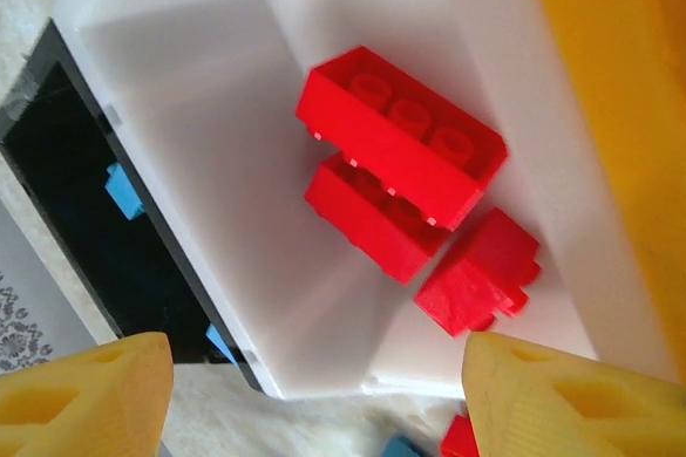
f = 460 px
Question: If the image were cropped to keep only x < width / 2, would the part of the black bin at (x=93, y=212) be cut out?
Answer: No

Question: With columns numbered from the right edge, is the column shift that would bring the black bin at (x=93, y=212) to the centre positive or negative?
Answer: Negative

